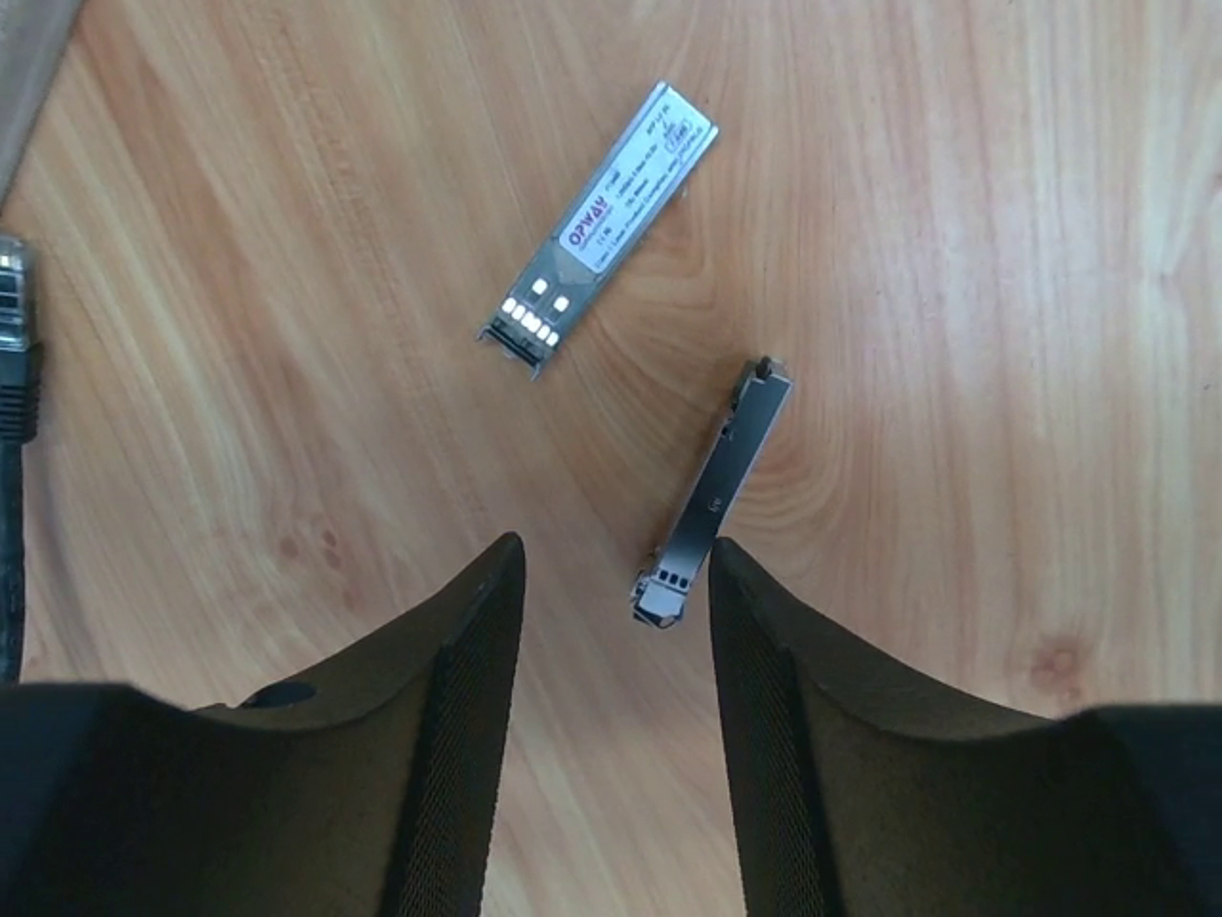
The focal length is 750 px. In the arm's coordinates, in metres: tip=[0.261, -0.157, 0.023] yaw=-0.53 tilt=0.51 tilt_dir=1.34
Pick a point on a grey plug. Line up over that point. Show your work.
Grey plug: pixel (716, 488)
Where the gripper would land: (629, 534)
Error right in the image ≈ 0.019 m
Error up in the image ≈ 0.017 m
Image right, in the arm's axes = (cos(yaw), sin(yaw)) = (cos(-0.53), sin(-0.53)) = (0.863, -0.506)
Image up, in the arm's axes = (-sin(yaw), cos(yaw)) = (0.506, 0.863)
Move = error right × image right + error up × image up = 0.019 × (0.863, -0.506) + 0.017 × (0.506, 0.863) = (0.025, 0.005) m
Target = tip + move = (0.261, -0.157) + (0.025, 0.005) = (0.286, -0.152) m
Length of the move = √(0.025² + 0.005²) = 0.025 m
Lined up already (within 0.02 m)? 0.025 ≥ 0.02, so no
